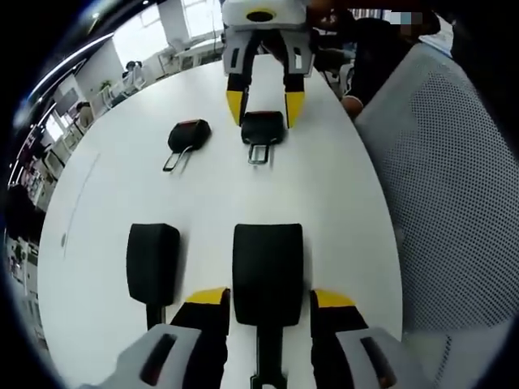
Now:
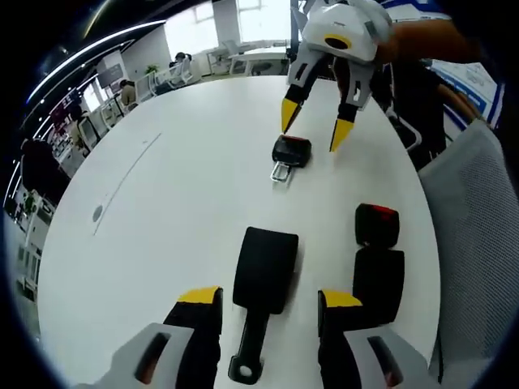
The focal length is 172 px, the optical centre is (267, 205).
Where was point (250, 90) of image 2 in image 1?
[176, 85]
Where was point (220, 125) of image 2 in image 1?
[140, 128]
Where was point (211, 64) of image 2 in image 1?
[163, 65]
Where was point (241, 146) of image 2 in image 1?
[150, 144]
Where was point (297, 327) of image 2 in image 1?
hidden
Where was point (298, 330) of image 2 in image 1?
hidden
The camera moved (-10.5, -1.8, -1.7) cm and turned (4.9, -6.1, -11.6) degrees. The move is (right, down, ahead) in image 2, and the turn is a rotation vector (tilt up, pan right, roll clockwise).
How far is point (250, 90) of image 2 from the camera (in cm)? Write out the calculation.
In image 1: (176, 85)
Lens distortion: too large to triangulate
Depth by eye ≈ 43.4 cm
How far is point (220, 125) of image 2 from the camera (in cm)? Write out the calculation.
In image 1: (140, 128)
Lens distortion: too large to triangulate
Depth by eye ≈ 32.1 cm
